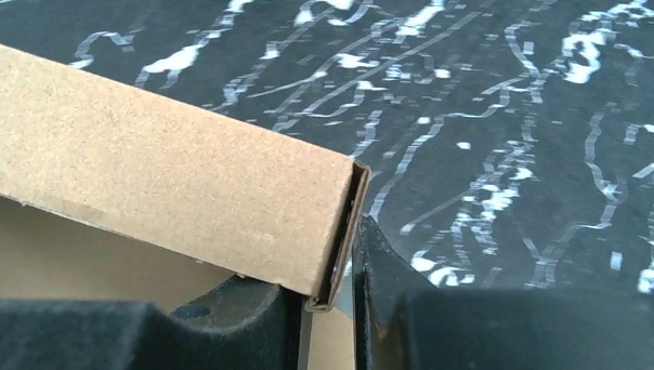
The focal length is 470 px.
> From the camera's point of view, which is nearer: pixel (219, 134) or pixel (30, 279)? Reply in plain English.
Out of pixel (219, 134) and pixel (30, 279), closest to the camera is pixel (219, 134).
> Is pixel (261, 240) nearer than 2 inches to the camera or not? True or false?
False
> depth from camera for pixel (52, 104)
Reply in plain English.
Pixel (52, 104) has a depth from the camera of 3.8 inches.
